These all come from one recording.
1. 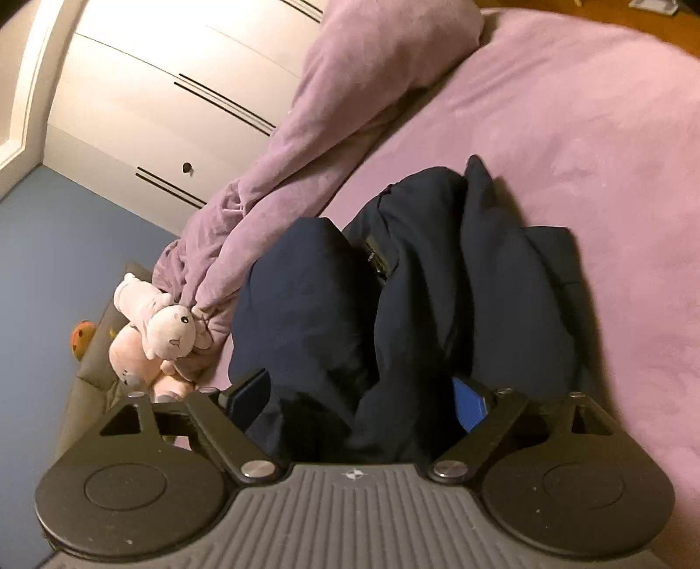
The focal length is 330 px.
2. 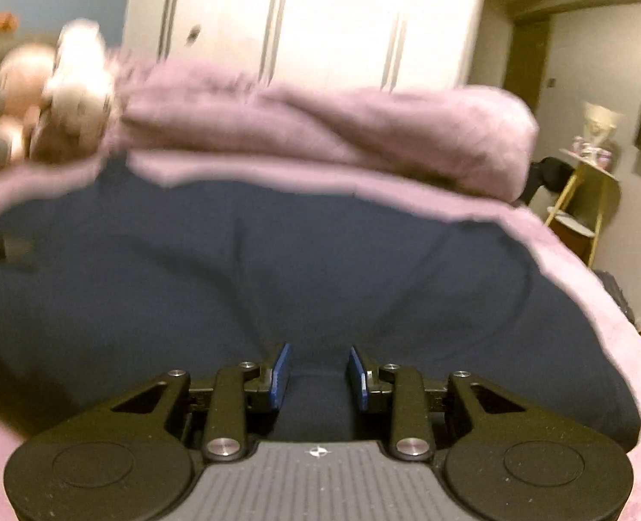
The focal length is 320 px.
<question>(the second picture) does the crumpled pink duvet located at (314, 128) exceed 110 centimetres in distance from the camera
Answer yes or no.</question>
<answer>No</answer>
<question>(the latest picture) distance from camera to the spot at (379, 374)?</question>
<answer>Around 10.1 centimetres.</answer>
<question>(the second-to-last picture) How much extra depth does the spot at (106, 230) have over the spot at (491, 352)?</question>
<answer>The spot at (106, 230) is 183.8 centimetres farther back.</answer>
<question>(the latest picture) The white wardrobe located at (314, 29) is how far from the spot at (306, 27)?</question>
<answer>It comes to 5.6 centimetres.</answer>
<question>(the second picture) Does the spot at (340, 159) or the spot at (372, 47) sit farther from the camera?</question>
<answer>The spot at (372, 47) sits farther back.</answer>
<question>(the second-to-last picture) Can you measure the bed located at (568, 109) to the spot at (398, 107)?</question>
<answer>35.2 centimetres or so.</answer>
